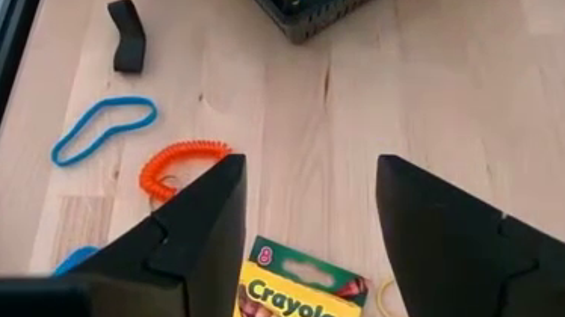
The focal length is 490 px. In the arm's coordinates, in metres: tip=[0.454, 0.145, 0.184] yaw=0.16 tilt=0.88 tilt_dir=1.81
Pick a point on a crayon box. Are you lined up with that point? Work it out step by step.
Crayon box: pixel (295, 314)
Spot straight below the gripper: (325, 292)
Error right in the image ≈ -0.017 m
Error up in the image ≈ -0.010 m
Image right, in the arm's axes = (cos(yaw), sin(yaw)) = (cos(0.16), sin(0.16)) = (0.987, 0.159)
Image up, in the arm's axes = (-sin(yaw), cos(yaw)) = (-0.159, 0.987)
Move = error right × image right + error up × image up = -0.017 × (0.987, 0.159) + (-0.010) × (-0.159, 0.987) = (-0.015, -0.013) m
Target = tip + move = (0.454, 0.145) + (-0.015, -0.013) = (0.439, 0.132) m
Length of the move = √((-0.015)² + (-0.013)²) = 0.01985 m
Lined up (within 0.02 m)? 0.01985 < 0.02, so yes
